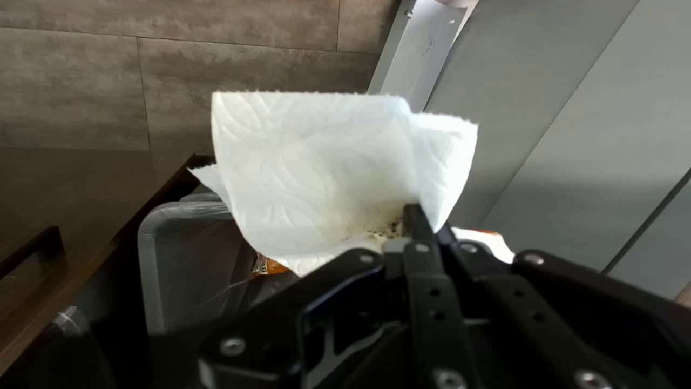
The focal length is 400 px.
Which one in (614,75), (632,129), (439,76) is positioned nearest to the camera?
(632,129)

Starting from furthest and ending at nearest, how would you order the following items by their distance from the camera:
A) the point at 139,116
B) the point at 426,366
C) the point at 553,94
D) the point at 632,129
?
the point at 139,116 > the point at 553,94 > the point at 632,129 > the point at 426,366

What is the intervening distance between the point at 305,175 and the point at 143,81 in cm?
94.4

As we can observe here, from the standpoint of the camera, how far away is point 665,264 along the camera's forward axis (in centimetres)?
28.1

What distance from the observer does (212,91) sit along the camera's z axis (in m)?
0.965

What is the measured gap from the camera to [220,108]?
16.1 centimetres

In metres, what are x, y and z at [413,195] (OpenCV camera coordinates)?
(0.027, 0.000, 0.163)

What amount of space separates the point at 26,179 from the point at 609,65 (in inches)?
36.25

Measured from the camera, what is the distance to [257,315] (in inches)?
3.81

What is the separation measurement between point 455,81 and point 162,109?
0.695 m

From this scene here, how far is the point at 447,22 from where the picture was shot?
2.770 feet

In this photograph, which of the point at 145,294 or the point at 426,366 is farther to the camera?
the point at 145,294

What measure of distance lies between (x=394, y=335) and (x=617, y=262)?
0.300 meters

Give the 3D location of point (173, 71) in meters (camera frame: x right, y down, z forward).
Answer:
(-0.414, -0.295, 0.939)

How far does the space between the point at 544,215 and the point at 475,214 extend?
0.356 ft

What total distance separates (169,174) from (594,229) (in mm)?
742

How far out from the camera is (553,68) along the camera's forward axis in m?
0.476

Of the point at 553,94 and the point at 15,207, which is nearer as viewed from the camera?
the point at 553,94

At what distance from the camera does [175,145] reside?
3.316 feet

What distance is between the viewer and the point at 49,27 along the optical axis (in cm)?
87.9

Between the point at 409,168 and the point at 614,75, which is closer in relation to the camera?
the point at 409,168

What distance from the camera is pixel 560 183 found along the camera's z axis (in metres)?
0.391

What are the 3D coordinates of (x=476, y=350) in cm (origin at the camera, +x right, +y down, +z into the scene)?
(2.8, 3.4, 8.7)
